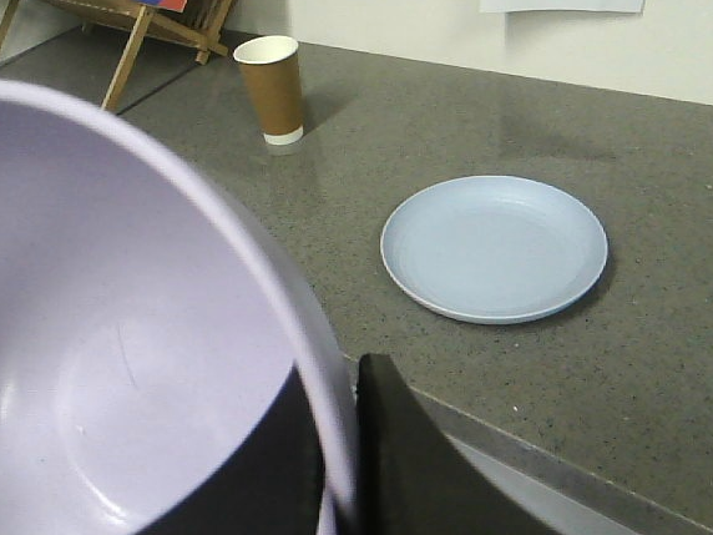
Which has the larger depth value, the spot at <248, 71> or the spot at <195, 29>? The spot at <195, 29>
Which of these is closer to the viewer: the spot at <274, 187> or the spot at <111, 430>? The spot at <111, 430>
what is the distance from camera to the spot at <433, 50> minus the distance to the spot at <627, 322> 453 millimetres
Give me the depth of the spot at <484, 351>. 564 millimetres
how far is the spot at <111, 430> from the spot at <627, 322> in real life 516 millimetres
